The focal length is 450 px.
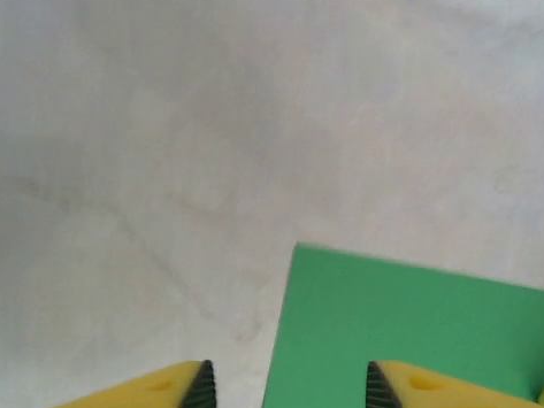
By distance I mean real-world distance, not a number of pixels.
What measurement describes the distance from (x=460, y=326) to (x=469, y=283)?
21mm

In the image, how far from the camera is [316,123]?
16.1cm

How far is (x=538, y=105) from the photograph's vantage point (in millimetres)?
223

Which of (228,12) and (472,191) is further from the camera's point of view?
(472,191)

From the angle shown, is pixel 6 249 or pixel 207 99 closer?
pixel 6 249

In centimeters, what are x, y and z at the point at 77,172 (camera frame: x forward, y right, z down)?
(12.5, -5.3, -0.8)

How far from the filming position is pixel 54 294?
123 millimetres

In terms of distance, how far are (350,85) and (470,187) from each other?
0.260ft

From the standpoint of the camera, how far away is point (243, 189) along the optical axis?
0.15 metres

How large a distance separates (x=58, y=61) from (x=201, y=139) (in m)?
0.04

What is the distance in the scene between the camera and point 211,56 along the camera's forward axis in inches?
5.57

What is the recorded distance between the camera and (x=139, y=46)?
0.431 feet

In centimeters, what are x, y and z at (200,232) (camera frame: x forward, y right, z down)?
(14.2, -2.2, 0.9)

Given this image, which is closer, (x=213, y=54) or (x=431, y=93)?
(x=213, y=54)

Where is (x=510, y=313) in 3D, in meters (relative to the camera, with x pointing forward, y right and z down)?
(0.221, 0.120, 0.055)

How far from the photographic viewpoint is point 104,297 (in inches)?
5.10

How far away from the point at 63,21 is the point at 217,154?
5.5cm

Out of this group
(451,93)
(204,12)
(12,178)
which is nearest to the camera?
(12,178)

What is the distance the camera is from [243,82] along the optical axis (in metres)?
0.15

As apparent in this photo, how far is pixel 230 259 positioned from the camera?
0.484ft

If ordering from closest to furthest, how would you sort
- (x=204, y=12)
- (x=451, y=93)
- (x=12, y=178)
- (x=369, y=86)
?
1. (x=12, y=178)
2. (x=204, y=12)
3. (x=369, y=86)
4. (x=451, y=93)

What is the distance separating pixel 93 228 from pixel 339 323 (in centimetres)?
9.5

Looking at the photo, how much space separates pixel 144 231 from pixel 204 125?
37mm
